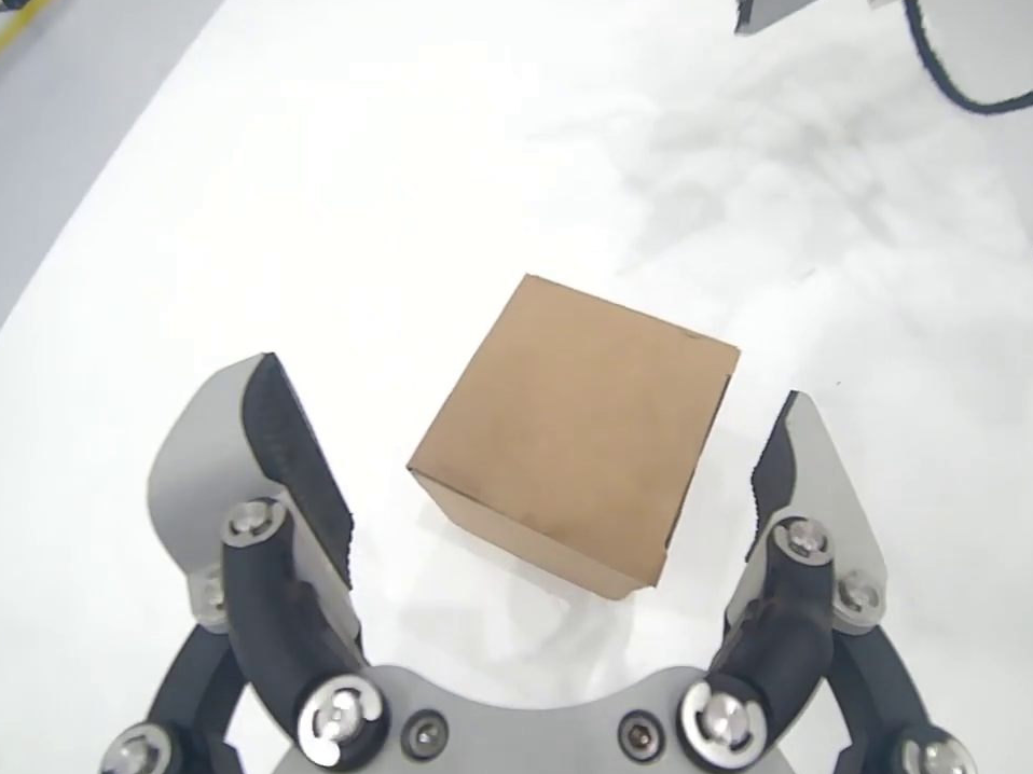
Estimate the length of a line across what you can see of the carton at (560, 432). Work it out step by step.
Actual size ~ 7.9 cm
Edge pixels: (449, 392), (692, 480)
Size in the image = sqrt((692 - 449)**2 + (480 - 392)**2) = 258 px
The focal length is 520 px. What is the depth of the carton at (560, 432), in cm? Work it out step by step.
Distance from the camera = focal length * actual size / size in the image = 520 * 7.9 / 258 = 15.9 cm
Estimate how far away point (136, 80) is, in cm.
136.2
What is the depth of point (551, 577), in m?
0.21
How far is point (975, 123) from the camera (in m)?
0.34
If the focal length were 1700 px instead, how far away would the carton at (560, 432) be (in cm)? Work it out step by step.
Distance from the camera = focal length * actual size / size in the image = 1700 * 7.9 / 258 = 52.1 cm
